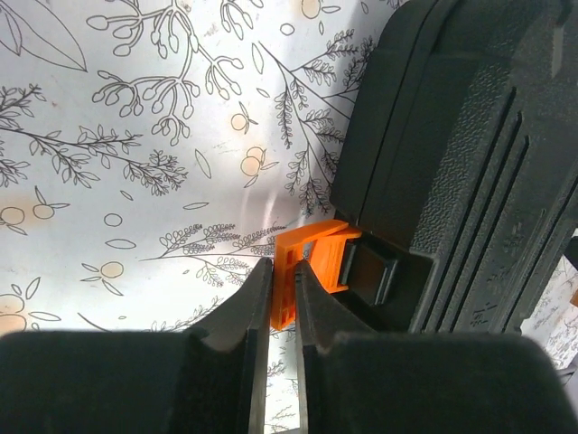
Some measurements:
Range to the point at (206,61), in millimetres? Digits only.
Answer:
130
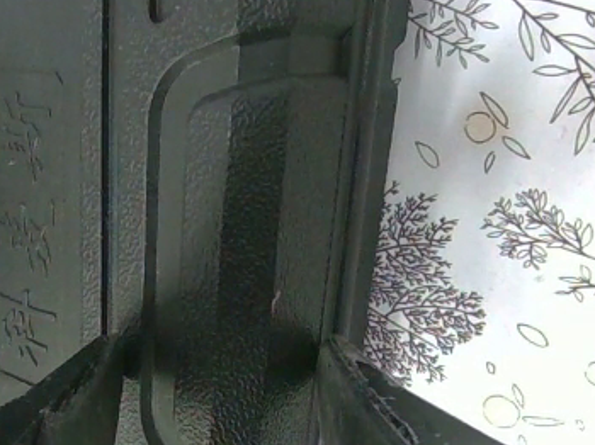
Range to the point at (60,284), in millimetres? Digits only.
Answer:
151
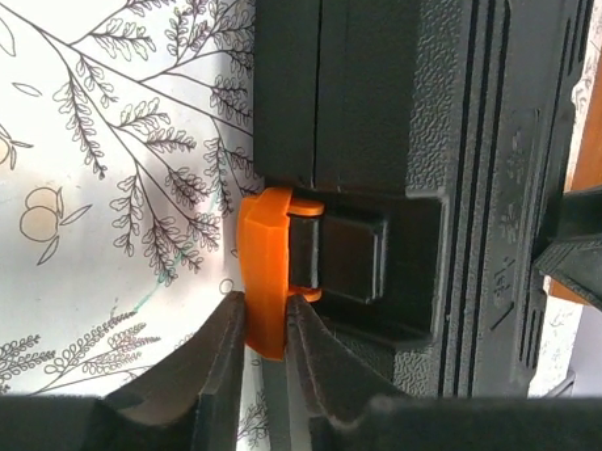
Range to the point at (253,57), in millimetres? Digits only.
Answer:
150
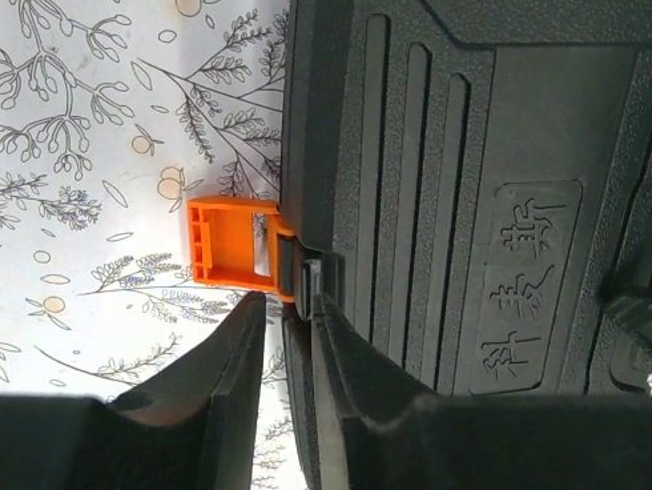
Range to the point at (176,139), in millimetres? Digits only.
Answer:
197
